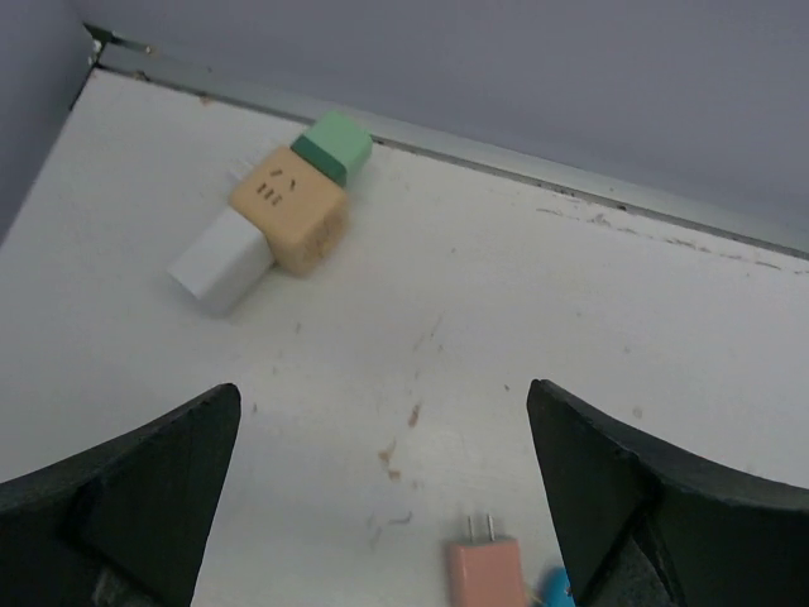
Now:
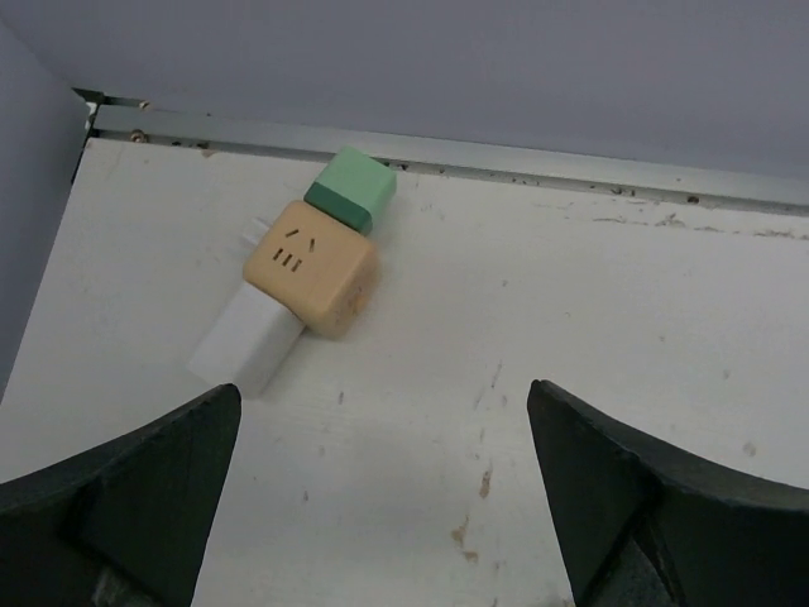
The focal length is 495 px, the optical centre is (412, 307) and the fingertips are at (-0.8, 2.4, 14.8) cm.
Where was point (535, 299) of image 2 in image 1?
[478, 268]
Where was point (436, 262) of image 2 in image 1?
[398, 225]
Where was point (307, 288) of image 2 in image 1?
[284, 221]
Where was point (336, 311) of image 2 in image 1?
[306, 245]
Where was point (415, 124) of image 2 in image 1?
[394, 105]
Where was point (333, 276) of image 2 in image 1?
[307, 213]
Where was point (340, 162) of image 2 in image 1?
[326, 120]
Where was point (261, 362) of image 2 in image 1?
[234, 280]
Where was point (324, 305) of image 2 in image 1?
[297, 237]
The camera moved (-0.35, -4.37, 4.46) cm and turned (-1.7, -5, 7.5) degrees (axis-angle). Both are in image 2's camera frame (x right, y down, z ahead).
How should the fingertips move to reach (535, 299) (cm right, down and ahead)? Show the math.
Same point in image 1: (478, 268)
Lens distortion: small
Corrected for the turn = (478, 268) rotated by (1.7, 5, -7.5) degrees = (516, 241)
Parallax in y = 241 - 299 = -58 px
Pixels from centre = 241 - 307 = -66 px
Depth = (focal length * move down - pixels from centre * move ahead) / parallax = (495 * (-4.37) - (-66) * 4.46) / (-58) = (-2163.15 - (-294.36)) / (-58) = -1868.79 / (-58) = 32.2 cm
Right of the camera = (x - centre x) * depth / focal length = (535 - 412) * 32.2 / 495 = 8.0 cm
Down from the camera = (y - centre y) * depth / focal length = (299 - 307) * 32.2 / 495 = -0.5 cm
From the fingertips = (right, down, depth) - fingertips = (8.0, -0.5, 32.2) - (-0.8, 2.4, 14.8) = (8.8, -2.9, 17.4) cm
Would the fingertips close on that exact spot? no
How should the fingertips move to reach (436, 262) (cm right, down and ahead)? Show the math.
Same point in image 1: (398, 225)
Lens distortion: small
Corrected for the turn = (398, 225) rotated by (1.7, 5, -7.5) degrees = (430, 210)
Parallax in y = 210 - 262 = -52 px
Pixels from centre = 210 - 307 = -97 px
Depth = (focal length * move down - pixels from centre * move ahead) / parallax = (495 * (-4.37) - (-97) * 4.46) / (-52) = (-2163.15 - (-432.62)) / (-52) = -1730.53 / (-52) = 33.3 cm
Right of the camera = (x - centre x) * depth / focal length = (436 - 412) * 33.3 / 495 = 1.6 cm
Down from the camera = (y - centre y) * depth / focal length = (262 - 307) * 33.3 / 495 = -3.0 cm
From the fingertips = (right, down, depth) - fingertips = (1.6, -3.0, 33.3) - (-0.8, 2.4, 14.8) = (2.4, -5.4, 18.5) cm
Would the fingertips close on that exact spot? no
